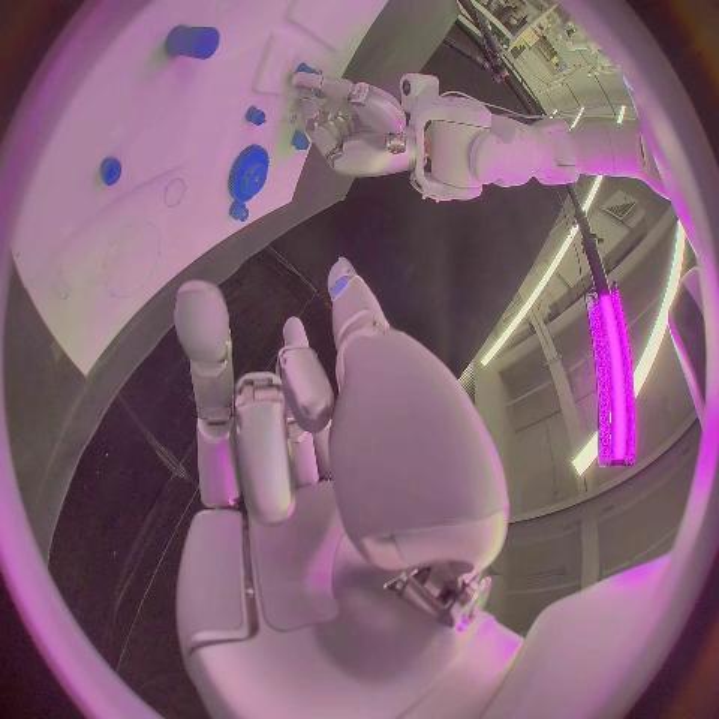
> distance camera point (219,173)
I'd say 14.9 centimetres.
> Say the depth of point (279,330).
Point (279,330) sits about 79.0 centimetres away.
> Which is nearest the camera out of point (190,483) and point (534,390)?
It looks like point (190,483) is nearer.
> Which is nearest the camera out of point (288,301) and point (259,226)?
That's point (259,226).
